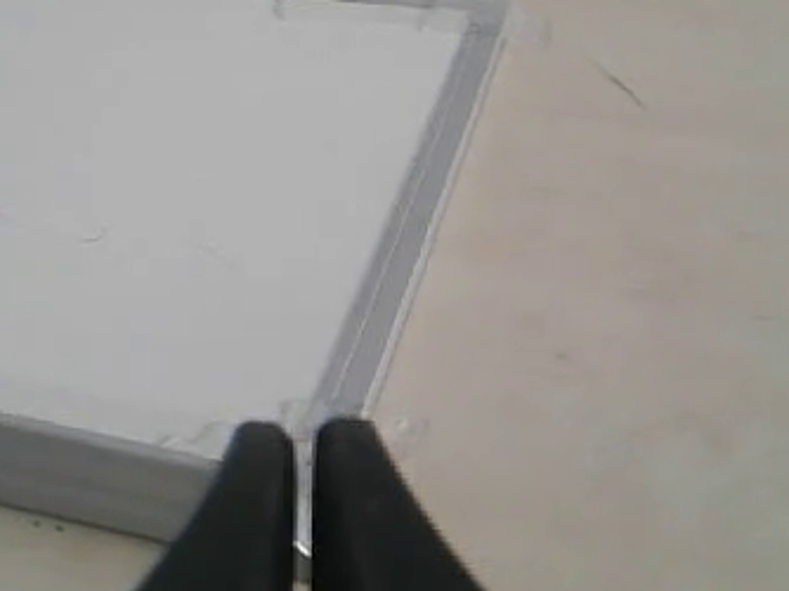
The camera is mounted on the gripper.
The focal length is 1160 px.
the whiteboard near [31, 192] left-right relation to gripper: left
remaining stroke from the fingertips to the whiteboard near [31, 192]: 12.2 inches
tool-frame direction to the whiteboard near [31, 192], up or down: down
